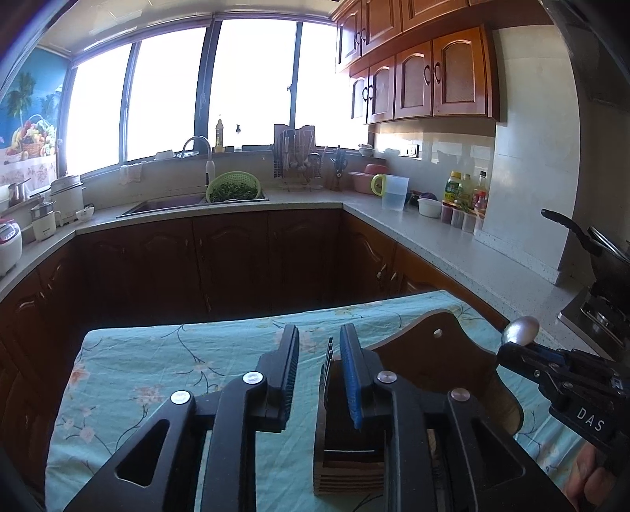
Is it the case that pixel (224,364) lies farther from the camera than pixel (324,196)? Return JSON.
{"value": false}
Pixel (218,123) and pixel (116,236): which one is nearer to the camera? Return JSON.
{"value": "pixel (116,236)"}
In this picture, how far from the camera is pixel (174,130) in cm? A rough figure will do. Return JSON.
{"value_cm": 125}
From the camera, how far is pixel (223,282) in cm? A rough figure will do. Return JSON.
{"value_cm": 114}
For this image, determine the depth of pixel (492,290). Answer in cm. A rough figure will do. Return JSON.
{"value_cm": 45}
What is the true 3D distance from pixel (174,130) to pixel (223,282) in cm? A rough figure will do. Return JSON.
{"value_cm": 114}
